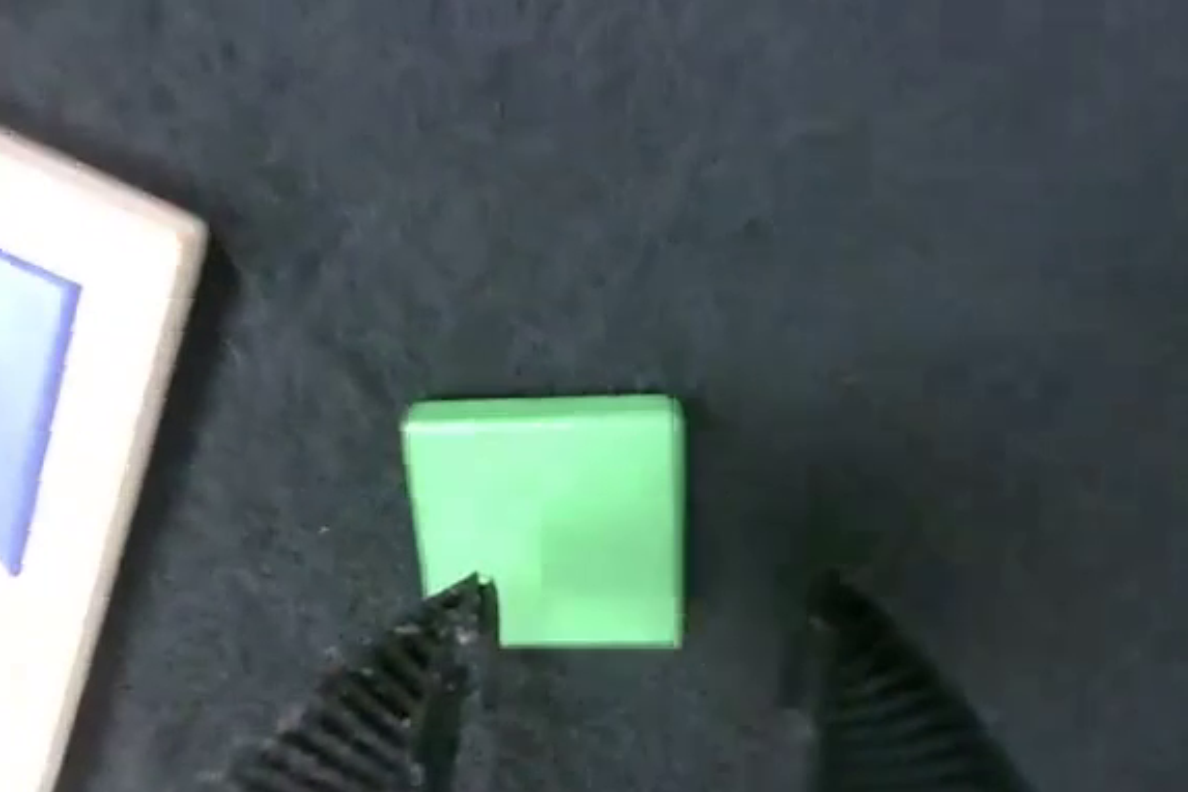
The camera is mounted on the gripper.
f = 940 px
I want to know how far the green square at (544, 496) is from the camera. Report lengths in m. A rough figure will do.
~0.13 m

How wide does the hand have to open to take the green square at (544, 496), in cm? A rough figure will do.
~4 cm

